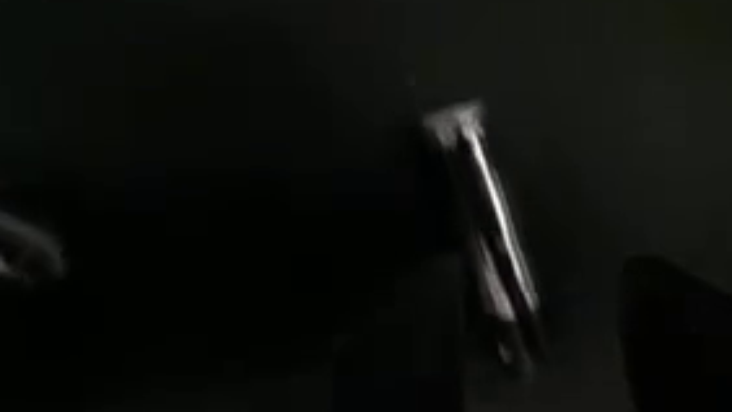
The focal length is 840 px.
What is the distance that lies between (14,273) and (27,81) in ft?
0.088

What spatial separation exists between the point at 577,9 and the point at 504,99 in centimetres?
1.9

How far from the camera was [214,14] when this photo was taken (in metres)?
0.124

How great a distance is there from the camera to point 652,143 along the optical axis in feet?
0.449

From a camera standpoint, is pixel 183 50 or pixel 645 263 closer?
pixel 645 263

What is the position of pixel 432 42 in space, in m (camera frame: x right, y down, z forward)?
(0.011, -0.025, 0.129)

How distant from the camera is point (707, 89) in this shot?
0.137 metres

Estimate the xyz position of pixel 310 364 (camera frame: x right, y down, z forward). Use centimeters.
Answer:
(-0.8, 2.4, 13.2)

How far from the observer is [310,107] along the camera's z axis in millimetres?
128

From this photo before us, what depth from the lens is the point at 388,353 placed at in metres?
0.077

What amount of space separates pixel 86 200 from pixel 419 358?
0.220ft

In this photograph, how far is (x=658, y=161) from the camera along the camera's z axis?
0.451 feet

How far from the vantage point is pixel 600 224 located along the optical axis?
137 mm

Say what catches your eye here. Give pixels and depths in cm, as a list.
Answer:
- silver battery (484,231): 12.9 cm

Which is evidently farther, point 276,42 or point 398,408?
point 276,42

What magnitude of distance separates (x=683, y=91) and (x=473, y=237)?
0.045 metres

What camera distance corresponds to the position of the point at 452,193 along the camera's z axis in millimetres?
131

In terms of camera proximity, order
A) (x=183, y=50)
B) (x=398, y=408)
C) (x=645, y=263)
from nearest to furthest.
1. (x=398, y=408)
2. (x=645, y=263)
3. (x=183, y=50)
